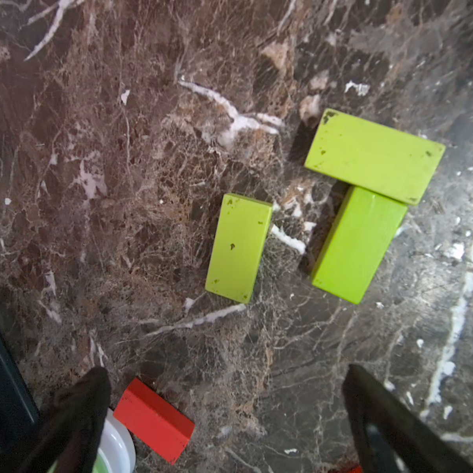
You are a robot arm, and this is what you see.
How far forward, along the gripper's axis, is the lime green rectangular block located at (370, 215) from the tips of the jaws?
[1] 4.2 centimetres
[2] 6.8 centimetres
[2] 6.8 centimetres
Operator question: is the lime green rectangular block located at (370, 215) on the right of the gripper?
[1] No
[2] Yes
[2] Yes
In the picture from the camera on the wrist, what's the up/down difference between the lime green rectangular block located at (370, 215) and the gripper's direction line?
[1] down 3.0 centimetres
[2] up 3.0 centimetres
[2] up 3.0 centimetres
